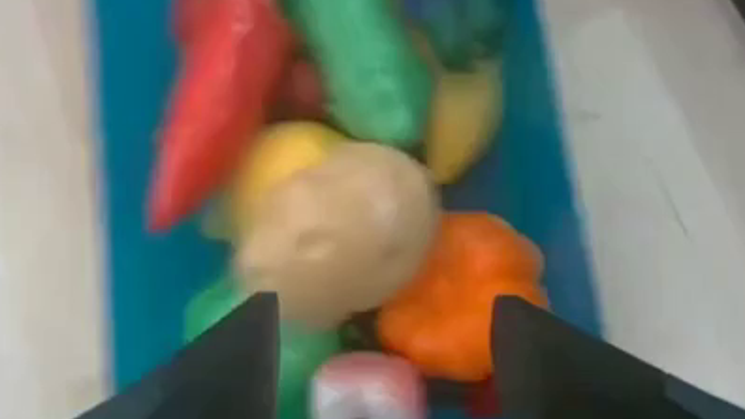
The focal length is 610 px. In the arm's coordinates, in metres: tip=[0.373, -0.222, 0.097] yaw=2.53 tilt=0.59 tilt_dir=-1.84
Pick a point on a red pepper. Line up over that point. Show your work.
Red pepper: at (213, 77)
Where the gripper would land: (411, 342)
Gap right in the image ≈ -0.051 m
Gap up in the image ≈ 0.072 m
Image right, in the arm's axes = (cos(yaw), sin(yaw)) = (cos(2.53), sin(2.53)) = (-0.819, 0.574)
Image up, in the arm's axes = (-sin(yaw), cos(yaw)) = (-0.574, -0.819)
Move = gap right × image right + gap up × image up = -0.051 × (-0.819, 0.574) + 0.072 × (-0.574, -0.819) = (0.000, -0.088) m
New position = tip + move = (0.373, -0.222) + (0.000, -0.088) = (0.373, -0.310) m
Length of the move = √(0.000² + (-0.088)²) = 0.088 m
Already lined up (within 0.02 m)? 0.088 ≥ 0.02, so no
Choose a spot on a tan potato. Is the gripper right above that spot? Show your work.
Tan potato: at (332, 247)
Where the gripper would land: (411, 342)
Gap right in the image ≈ -0.016 m
Gap up in the image ≈ 0.023 m
Image right, in the arm's axes = (cos(yaw), sin(yaw)) = (cos(2.53), sin(2.53)) = (-0.819, 0.574)
Image up, in the arm's axes = (-sin(yaw), cos(yaw)) = (-0.574, -0.819)
Move = gap right × image right + gap up × image up = -0.016 × (-0.819, 0.574) + 0.023 × (-0.574, -0.819) = (0.000, -0.028) m
New position = tip + move = (0.373, -0.222) + (0.000, -0.028) = (0.373, -0.250) m
Length of the move = √(0.000² + (-0.028)²) = 0.028 m
Lined up (within 0.02 m)? 0.028 ≥ 0.02, so no
